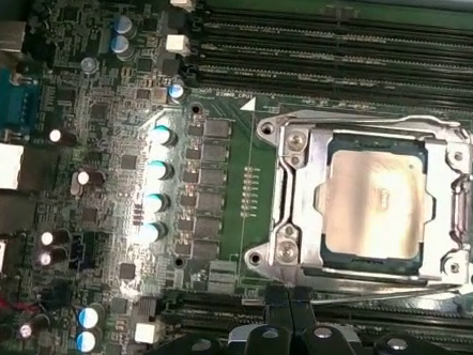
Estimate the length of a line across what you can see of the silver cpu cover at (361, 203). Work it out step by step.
Actual span: about 8.2 cm
Edge pixels: (274, 199), (470, 208)
Span in the image = sqrt((470 - 274)^2 + (208 - 199)^2) = 196 px
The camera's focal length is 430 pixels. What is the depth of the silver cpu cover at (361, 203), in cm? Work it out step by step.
Distance from the camera = focal length * actual span / span in the image = 430 * 8.2 / 196 = 18.0 cm
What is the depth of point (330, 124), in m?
0.184
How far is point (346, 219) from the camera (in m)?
0.174
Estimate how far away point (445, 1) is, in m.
0.188
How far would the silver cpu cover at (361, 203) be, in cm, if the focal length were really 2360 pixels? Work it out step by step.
Distance from the camera = focal length * actual span / span in the image = 2360 * 8.2 / 196 = 98.7 cm
